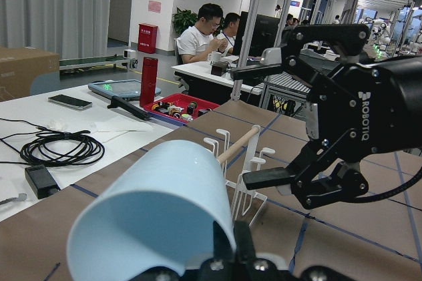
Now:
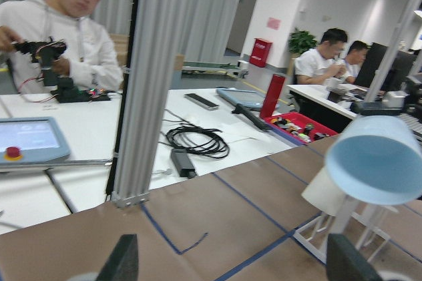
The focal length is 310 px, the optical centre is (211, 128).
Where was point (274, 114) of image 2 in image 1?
[156, 99]
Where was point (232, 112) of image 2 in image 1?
[108, 107]
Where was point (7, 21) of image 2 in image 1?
out of view
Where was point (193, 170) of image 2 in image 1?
[55, 186]
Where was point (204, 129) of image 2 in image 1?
[72, 134]
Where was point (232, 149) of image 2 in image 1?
[107, 149]
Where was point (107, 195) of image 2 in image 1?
out of view
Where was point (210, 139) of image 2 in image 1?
[78, 143]
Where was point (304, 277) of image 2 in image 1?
hidden
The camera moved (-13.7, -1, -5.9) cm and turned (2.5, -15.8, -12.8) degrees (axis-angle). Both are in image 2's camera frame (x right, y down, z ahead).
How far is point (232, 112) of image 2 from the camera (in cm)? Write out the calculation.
Same point in image 1: (108, 107)
Lens distortion: small
With the camera's turn undone = (108, 107) rotated by (-2.5, 15.8, 12.8) degrees = (202, 109)
Shift in x = 202 - 232 = -30 px
Pixels from centre = 202 - 211 = -9 px
Depth = (focal length * move right - pixels from centre * move ahead) / shift = (310 * (-13.7) - (-9) * (-5.9)) / (-30) = (-4247 - 53.1) / (-30) = -4300.1 / (-30) = 143.3 cm
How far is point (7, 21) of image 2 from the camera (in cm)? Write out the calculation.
Same point in image 1: out of view, so can't triangulate
Depth by eye: about 122.6 cm
